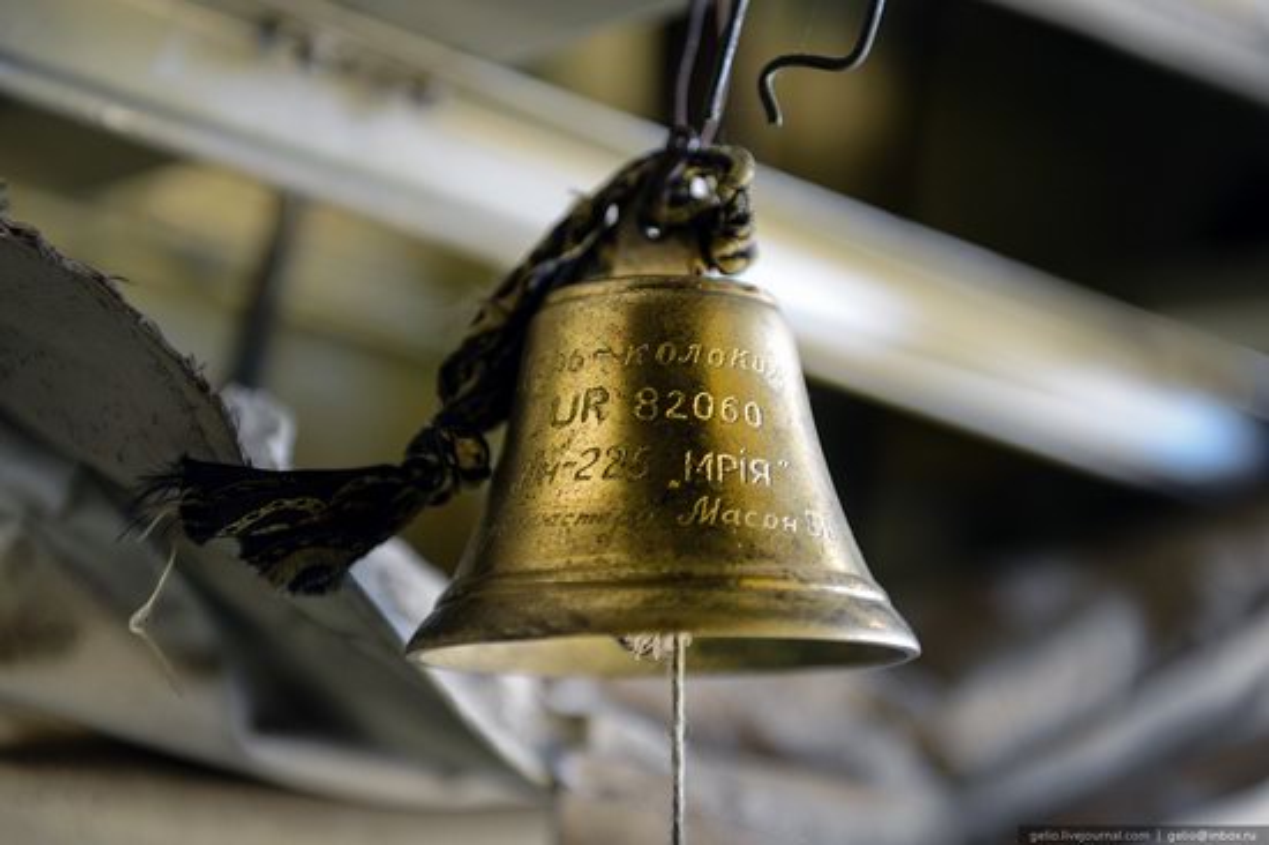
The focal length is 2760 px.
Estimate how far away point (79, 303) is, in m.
0.574
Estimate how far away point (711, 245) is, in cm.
62.1
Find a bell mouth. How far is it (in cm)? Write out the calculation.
Location: (663, 608)
Endpoints: (418, 631), (903, 626)
Size in pixels = sqrt((903 - 418)^2 + (631 - 626)^2) = 485 px
True size: about 9.9 cm
Depth = focal length * true size / size in pixels = 2760 * 9.9 / 485 = 56.3 cm
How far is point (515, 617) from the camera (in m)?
0.558
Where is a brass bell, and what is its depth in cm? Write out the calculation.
Location: (663, 499)
Endpoints: (644, 670), (686, 278)
Size in pixels = sqrt((686 - 644)^2 + (670 - 278)^2) = 394 px
True size: about 8.3 cm
Depth = focal length * true size / size in pixels = 2760 * 8.3 / 394 = 58.1 cm
